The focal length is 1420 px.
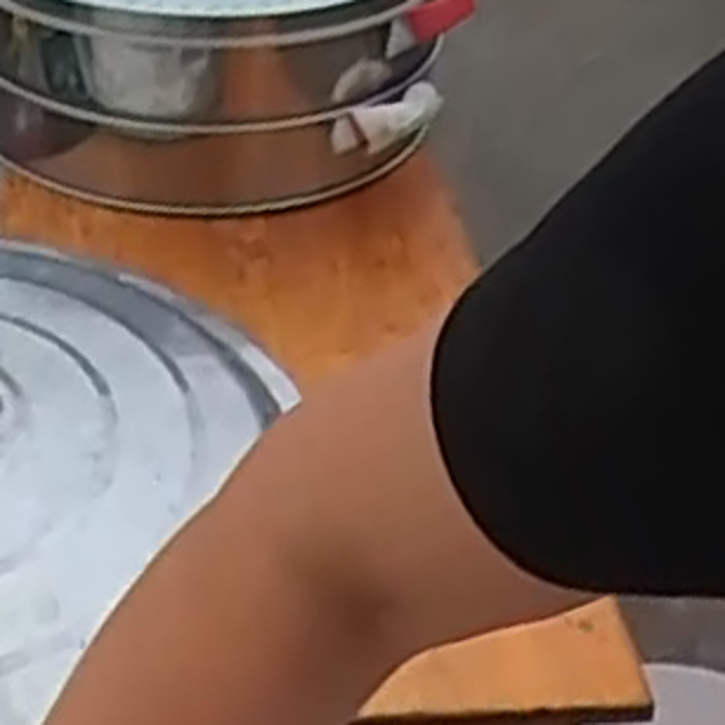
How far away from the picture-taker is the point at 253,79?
3.796 feet

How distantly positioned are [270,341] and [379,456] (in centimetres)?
71.1

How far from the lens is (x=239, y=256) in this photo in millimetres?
1203

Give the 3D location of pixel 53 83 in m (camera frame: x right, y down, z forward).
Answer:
(-0.307, -0.276, 1.380)

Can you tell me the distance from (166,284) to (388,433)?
0.755 metres

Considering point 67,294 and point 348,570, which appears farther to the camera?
point 67,294

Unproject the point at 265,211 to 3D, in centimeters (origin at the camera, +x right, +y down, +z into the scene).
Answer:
(-8.6, -13.4, 126.1)

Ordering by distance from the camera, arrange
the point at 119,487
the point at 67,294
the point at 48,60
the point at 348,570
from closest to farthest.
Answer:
the point at 348,570, the point at 119,487, the point at 67,294, the point at 48,60

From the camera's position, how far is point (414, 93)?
121.5cm

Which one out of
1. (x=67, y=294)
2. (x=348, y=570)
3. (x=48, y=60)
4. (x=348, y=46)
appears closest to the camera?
(x=348, y=570)

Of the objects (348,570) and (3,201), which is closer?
(348,570)

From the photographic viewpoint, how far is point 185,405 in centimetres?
96.1

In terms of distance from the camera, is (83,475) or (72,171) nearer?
(83,475)

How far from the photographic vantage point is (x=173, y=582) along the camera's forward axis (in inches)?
16.90

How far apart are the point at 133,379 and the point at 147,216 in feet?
0.978

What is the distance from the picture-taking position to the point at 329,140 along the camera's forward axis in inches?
48.70

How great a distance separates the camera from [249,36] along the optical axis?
1132 millimetres

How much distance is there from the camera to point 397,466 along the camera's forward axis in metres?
0.411

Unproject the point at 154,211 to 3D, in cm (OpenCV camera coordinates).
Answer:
(-18.5, -13.4, 125.6)

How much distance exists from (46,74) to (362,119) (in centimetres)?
35.5

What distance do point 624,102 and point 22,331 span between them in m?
2.080

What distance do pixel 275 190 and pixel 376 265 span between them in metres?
0.128

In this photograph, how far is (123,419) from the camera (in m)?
0.943
